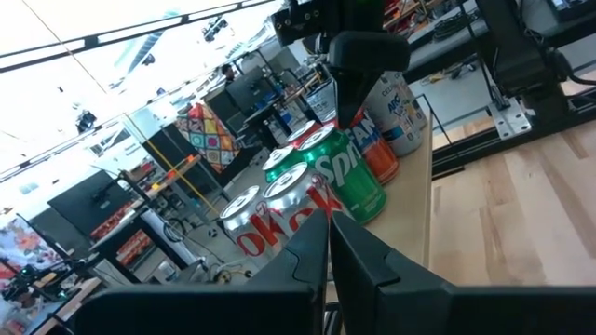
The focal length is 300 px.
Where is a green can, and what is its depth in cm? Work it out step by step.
Pixel: (284, 157)
Edges: (265, 171), (295, 150)
Apparent span = sqrt((295 - 265)^2 + (171 - 150)^2) = 37 px
Physical span ≈ 4.8 cm
Distance from the camera = focal length * physical span / apparent span = 300 * 4.8 / 37 = 38.9 cm
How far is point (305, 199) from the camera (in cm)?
27.4
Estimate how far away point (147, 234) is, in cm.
325.2
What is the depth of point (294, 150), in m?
0.395
